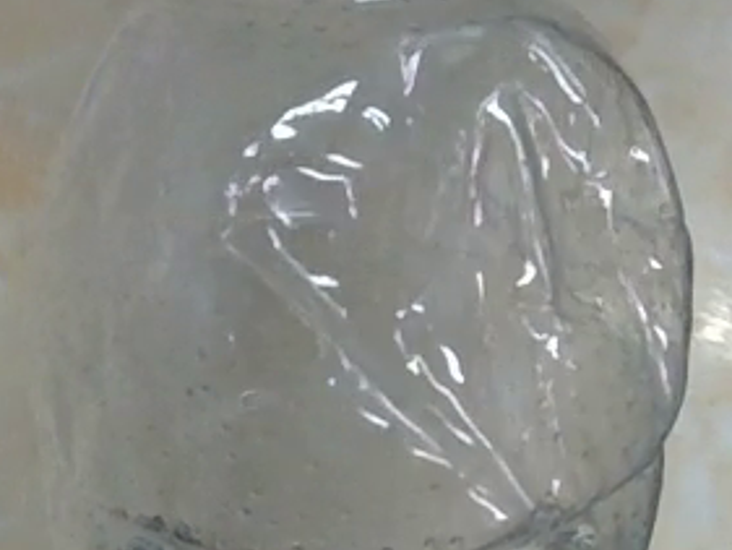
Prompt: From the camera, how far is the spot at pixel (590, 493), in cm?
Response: About 8.1 cm from the camera.

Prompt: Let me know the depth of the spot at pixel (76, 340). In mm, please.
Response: Around 81 mm.

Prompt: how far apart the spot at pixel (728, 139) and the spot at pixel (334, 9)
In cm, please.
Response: 19.8 cm

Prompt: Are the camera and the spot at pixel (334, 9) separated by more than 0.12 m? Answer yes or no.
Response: No

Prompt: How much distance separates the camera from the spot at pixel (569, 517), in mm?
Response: The depth is 80 mm.

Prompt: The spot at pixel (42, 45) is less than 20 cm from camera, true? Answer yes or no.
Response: No

